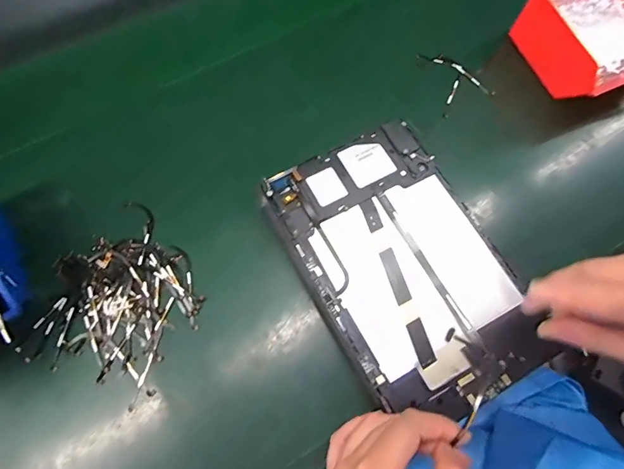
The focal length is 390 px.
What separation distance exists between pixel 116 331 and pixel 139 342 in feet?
0.08

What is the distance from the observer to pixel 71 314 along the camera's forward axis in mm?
334

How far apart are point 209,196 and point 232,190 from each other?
1.22 inches

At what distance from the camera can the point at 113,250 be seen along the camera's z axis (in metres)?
0.35

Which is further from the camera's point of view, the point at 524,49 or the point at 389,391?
the point at 524,49

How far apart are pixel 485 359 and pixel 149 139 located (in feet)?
1.39

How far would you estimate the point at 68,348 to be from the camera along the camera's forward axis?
0.33 metres

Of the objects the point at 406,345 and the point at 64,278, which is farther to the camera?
the point at 64,278

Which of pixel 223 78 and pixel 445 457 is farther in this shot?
pixel 223 78

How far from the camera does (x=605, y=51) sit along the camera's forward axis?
15.65 inches

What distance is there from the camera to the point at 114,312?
337mm

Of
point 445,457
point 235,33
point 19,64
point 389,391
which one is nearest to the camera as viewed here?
point 445,457

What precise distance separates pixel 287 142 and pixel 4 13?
375 mm

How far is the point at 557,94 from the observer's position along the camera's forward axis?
1.344 ft

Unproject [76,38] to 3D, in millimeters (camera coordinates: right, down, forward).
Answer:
(-262, -217, 431)

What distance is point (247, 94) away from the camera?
0.50 meters

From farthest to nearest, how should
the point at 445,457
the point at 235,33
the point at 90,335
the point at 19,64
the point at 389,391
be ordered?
1. the point at 235,33
2. the point at 19,64
3. the point at 90,335
4. the point at 389,391
5. the point at 445,457

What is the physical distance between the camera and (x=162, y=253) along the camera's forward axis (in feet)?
1.17

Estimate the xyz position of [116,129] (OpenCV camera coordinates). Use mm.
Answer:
(-225, -121, 448)

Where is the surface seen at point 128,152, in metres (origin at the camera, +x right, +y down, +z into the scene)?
(-0.214, -0.095, 0.452)

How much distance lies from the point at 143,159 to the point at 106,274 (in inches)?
6.58

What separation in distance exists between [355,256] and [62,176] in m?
0.32

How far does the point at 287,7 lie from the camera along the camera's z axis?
0.47 meters
